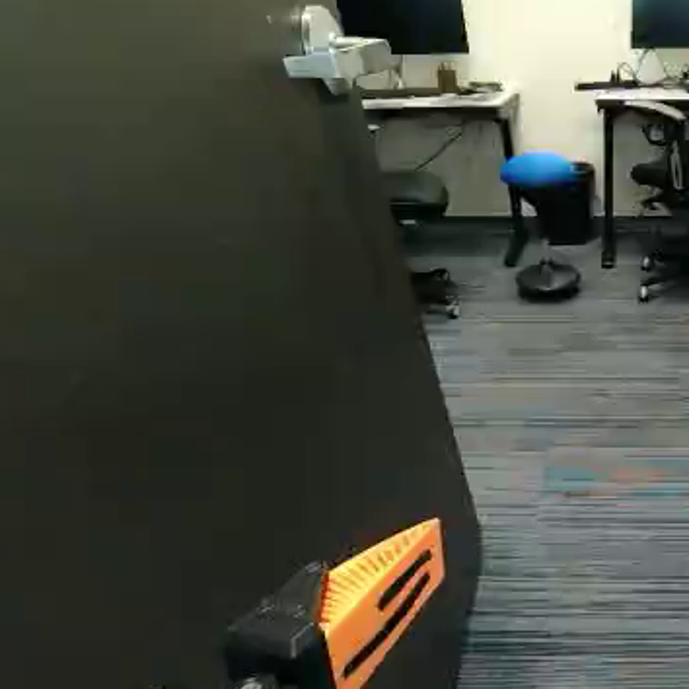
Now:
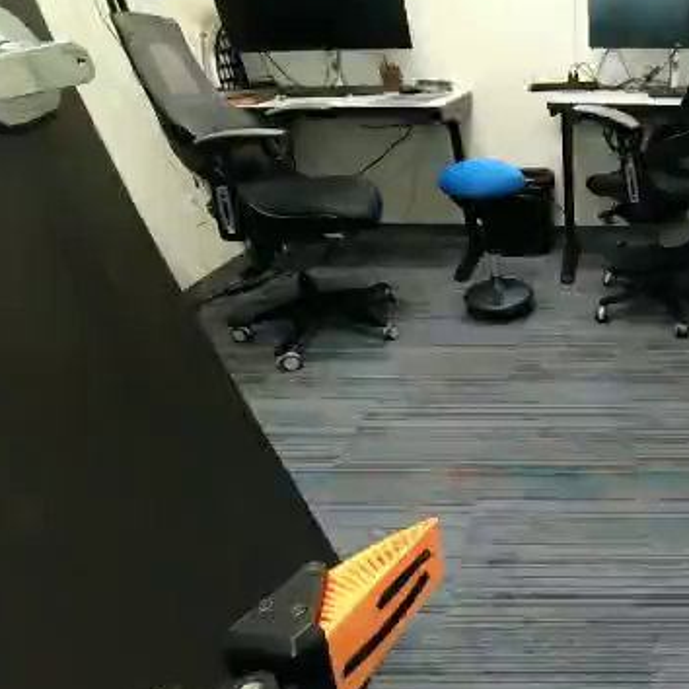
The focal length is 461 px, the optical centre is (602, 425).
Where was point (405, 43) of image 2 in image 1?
[463, 48]
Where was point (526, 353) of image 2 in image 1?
[576, 328]
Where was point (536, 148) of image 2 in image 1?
[578, 144]
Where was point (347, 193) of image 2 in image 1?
[421, 183]
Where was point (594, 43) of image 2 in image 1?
[635, 45]
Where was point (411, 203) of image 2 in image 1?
[461, 197]
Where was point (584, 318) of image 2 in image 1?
[627, 297]
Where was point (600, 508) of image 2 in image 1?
[657, 453]
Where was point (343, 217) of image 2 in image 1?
[420, 204]
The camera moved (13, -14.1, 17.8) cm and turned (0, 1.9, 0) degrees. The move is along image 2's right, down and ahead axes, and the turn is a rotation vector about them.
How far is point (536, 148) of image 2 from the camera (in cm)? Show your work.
Match in image 1: (578, 144)
Lens distortion: small
Corrected for the turn = (578, 144) rotated by (0, -1.9, 0) degrees = (563, 143)
Shift in x = 563 - 536 = 27 px
Pixels from centre = 563 - 602 = -39 px
Depth = (focal length · move right - pixels from centre · move ahead) / shift = (461 · 13 - (-39) · 17.8) / 27 = (5993 - (-694.2)) / 27 = 6687.2 / 27 = 247.7 cm
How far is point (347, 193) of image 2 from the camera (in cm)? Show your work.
Match in image 1: (421, 183)
Lens distortion: small
Corrected for the turn = (421, 183) rotated by (0, -1.9, 0) degrees = (403, 180)
Shift in x = 403 - 347 = 56 px
Pixels from centre = 403 - 602 = -199 px
Depth = (focal length · move right - pixels from centre · move ahead) / shift = (461 · 13 - (-199) · 17.8) / 56 = (5993 - (-3542.2)) / 56 = 9535.2 / 56 = 170.3 cm
